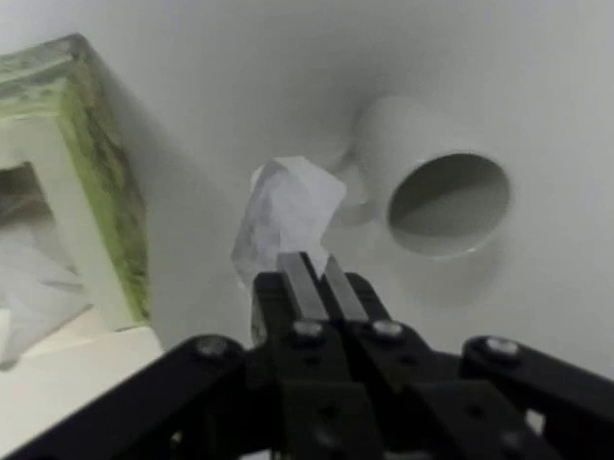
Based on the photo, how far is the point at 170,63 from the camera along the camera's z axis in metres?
0.41

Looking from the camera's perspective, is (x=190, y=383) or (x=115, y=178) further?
(x=115, y=178)

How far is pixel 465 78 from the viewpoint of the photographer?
0.46 metres

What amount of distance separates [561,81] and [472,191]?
0.12 metres

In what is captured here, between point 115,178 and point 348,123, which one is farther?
point 348,123

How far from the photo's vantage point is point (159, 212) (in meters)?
0.47

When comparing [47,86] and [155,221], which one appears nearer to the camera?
[47,86]

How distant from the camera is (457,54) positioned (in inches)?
17.66

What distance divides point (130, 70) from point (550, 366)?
0.34 m

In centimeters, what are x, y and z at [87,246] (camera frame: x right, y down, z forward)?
(-10.4, 0.8, 32.9)

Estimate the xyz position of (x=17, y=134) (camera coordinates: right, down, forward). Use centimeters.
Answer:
(-12.4, -4.1, 29.3)

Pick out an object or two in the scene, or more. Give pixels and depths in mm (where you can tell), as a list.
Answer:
- mug [407,137]: 387 mm
- white tea bag [287,209]
- green box [109,188]: 344 mm

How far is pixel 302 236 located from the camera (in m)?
0.18

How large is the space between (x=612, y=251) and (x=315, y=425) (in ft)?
1.67

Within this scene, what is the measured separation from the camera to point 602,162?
0.51m

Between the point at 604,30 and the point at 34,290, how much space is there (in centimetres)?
36.3

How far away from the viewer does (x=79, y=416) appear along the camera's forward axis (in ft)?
0.33

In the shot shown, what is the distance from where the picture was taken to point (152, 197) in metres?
0.46
